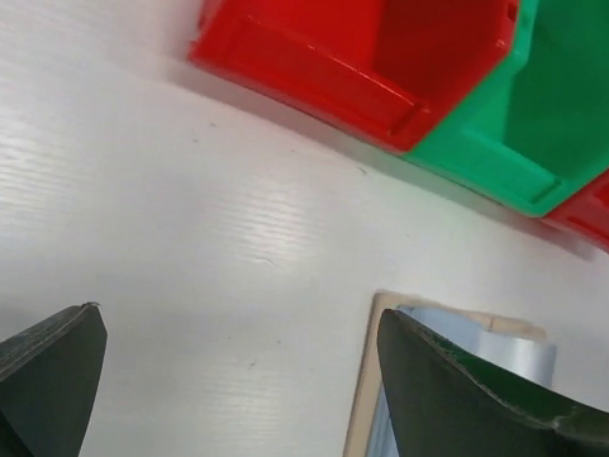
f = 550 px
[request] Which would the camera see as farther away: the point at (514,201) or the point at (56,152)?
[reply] point at (514,201)
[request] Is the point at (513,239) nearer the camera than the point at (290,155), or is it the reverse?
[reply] point at (290,155)
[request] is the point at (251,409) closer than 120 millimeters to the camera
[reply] no
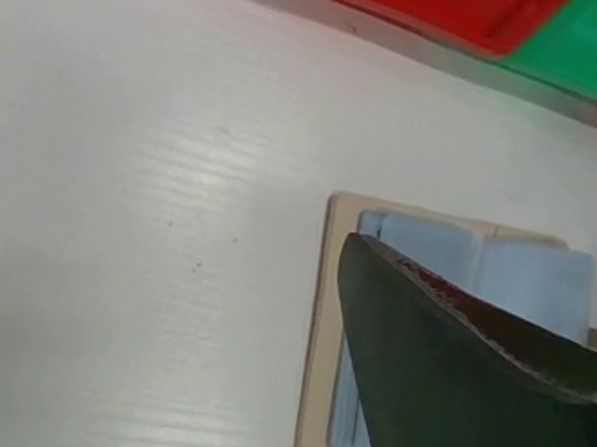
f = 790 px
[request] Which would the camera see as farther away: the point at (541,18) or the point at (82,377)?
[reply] point at (541,18)
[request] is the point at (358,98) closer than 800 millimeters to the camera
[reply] yes
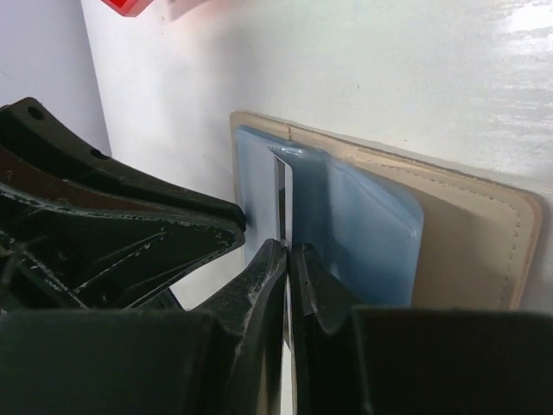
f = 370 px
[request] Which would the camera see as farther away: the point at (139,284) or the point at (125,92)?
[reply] point at (125,92)
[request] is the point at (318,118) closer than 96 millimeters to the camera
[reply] no
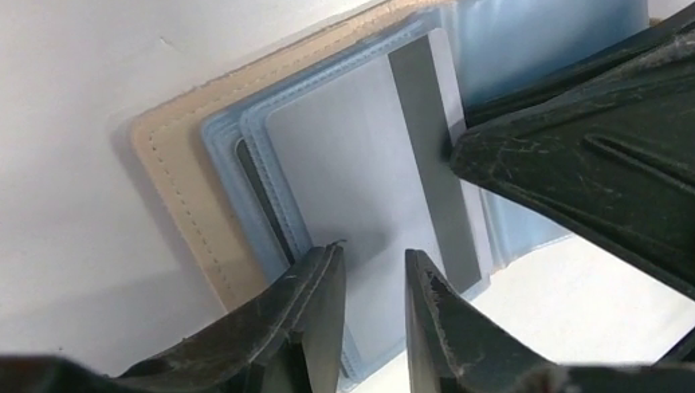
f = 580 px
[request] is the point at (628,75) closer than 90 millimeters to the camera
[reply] no
